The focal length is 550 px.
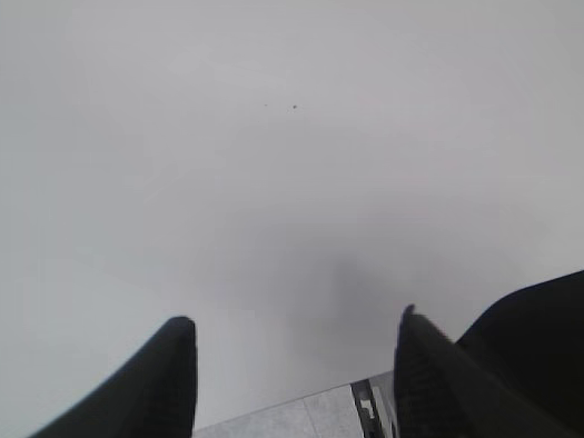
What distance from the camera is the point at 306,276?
0.30 metres

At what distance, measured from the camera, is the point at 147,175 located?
29.0 centimetres

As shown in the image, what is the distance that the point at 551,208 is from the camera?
0.29 m

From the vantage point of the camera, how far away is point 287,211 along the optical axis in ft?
0.96

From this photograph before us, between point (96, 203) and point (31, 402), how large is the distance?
0.399ft

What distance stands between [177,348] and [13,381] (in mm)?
258

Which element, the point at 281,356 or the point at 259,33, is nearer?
the point at 259,33

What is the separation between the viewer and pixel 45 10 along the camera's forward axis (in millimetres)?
275

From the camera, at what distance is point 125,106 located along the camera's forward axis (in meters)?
0.28

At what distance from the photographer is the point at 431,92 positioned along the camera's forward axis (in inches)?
11.15

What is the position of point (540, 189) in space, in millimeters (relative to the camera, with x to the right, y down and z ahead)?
(131, -16, 293)

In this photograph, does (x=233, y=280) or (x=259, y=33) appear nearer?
(x=259, y=33)

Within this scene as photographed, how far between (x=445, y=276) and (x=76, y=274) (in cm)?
20.1

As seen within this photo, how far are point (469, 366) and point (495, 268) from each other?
0.22 meters

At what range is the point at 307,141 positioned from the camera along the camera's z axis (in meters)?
0.29

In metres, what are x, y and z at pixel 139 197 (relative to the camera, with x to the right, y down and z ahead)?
(-0.082, -0.012, 0.292)

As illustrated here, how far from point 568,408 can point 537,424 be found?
0.27 meters

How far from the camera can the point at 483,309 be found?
30.4 centimetres

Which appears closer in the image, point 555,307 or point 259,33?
point 259,33

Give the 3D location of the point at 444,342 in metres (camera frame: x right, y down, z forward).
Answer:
(0.029, 0.024, 0.105)
